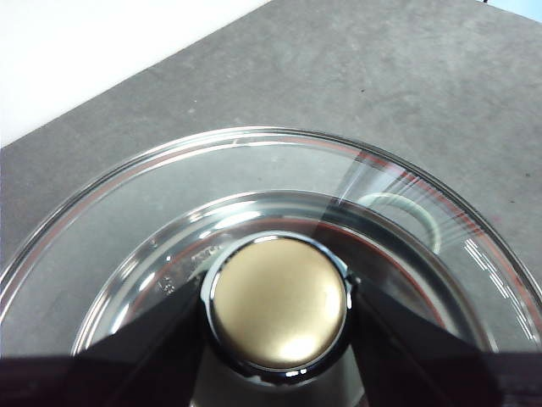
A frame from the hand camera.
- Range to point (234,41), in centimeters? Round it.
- approximately 68 centimeters
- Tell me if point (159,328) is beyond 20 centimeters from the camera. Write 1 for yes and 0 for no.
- 0
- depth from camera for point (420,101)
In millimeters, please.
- approximately 565 millimeters
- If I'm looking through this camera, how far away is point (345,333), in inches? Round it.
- approximately 4 inches
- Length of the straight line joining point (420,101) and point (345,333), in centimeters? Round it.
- approximately 53 centimeters
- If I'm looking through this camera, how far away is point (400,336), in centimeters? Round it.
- approximately 9 centimeters
